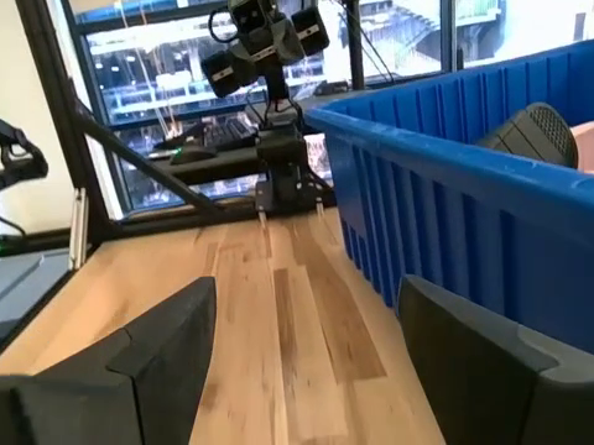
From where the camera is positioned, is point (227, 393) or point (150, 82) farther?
point (150, 82)

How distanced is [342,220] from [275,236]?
173mm

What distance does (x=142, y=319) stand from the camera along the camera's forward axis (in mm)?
77

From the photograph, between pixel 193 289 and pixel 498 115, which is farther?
pixel 498 115

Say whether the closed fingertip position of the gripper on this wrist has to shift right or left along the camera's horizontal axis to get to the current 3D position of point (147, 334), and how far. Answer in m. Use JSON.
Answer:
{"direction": "left", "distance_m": 0.031}

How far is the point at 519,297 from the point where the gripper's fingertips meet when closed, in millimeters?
161

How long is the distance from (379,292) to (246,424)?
22.3 centimetres

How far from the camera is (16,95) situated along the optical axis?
2.036 meters

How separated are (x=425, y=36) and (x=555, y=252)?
374.4 centimetres

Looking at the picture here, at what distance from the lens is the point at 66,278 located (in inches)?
24.92

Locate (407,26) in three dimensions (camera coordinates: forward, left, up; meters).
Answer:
(3.405, -0.919, 1.636)

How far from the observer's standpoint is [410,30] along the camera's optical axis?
3.417m

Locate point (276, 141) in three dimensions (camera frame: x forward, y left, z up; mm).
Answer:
(705, 37, 142)

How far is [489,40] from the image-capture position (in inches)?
136.09

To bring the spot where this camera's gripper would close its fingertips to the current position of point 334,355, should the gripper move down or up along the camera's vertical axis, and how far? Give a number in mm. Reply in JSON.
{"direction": "down", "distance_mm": 108}

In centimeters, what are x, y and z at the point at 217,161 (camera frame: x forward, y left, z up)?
(109.6, 22.0, 16.8)

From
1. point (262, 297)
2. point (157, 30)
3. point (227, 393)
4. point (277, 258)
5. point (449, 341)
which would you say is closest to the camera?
point (449, 341)

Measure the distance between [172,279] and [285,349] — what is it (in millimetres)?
254

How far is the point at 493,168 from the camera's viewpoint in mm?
179

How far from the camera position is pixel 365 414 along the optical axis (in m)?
0.316

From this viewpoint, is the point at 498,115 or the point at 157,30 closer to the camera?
the point at 498,115

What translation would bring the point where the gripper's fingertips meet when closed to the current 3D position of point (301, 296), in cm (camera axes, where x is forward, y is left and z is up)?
(38.9, 0.0, -7.2)

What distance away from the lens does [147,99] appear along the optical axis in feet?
10.576

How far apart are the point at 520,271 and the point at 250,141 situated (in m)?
1.016

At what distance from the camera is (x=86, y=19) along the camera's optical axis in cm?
300.9

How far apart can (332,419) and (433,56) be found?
3.730 m

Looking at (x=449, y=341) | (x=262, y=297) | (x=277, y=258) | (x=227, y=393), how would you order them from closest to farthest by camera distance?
(x=449, y=341)
(x=227, y=393)
(x=262, y=297)
(x=277, y=258)
